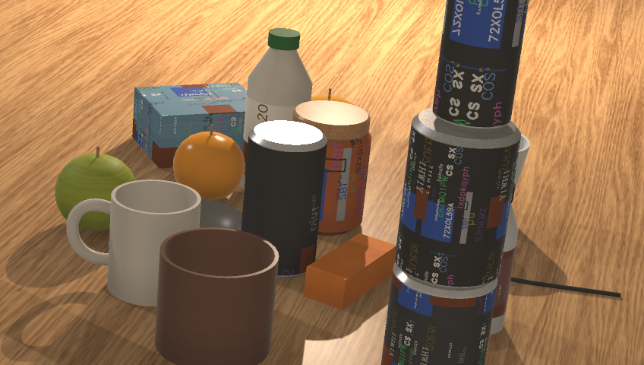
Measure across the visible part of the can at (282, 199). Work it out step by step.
Physical size ~ 6.4 cm
Endpoints: (244, 196), (320, 202)
Apparent size = sqrt((320 - 244)**2 + (202 - 196)**2) = 76 px
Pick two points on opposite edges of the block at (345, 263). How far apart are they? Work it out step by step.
Physical size ~ 4.7 cm
Endpoints: (335, 248), (364, 293)
Apparent size = sqrt((364 - 335)**2 + (293 - 248)**2) = 54 px
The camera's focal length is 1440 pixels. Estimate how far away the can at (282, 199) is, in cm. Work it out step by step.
Depth = focal length * physical size / apparent size = 1440 * 6.4 / 76 = 121.3 cm
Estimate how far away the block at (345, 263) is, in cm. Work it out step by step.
Depth = focal length * physical size / apparent size = 1440 * 4.7 / 54 = 125.3 cm
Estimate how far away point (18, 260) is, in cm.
121.2
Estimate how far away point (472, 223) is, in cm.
95.9
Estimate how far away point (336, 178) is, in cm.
129.2
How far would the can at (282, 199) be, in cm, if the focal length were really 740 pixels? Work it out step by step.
Depth = focal length * physical size / apparent size = 740 * 6.4 / 76 = 62.3 cm
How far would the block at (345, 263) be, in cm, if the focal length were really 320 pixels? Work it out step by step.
Depth = focal length * physical size / apparent size = 320 * 4.7 / 54 = 27.9 cm
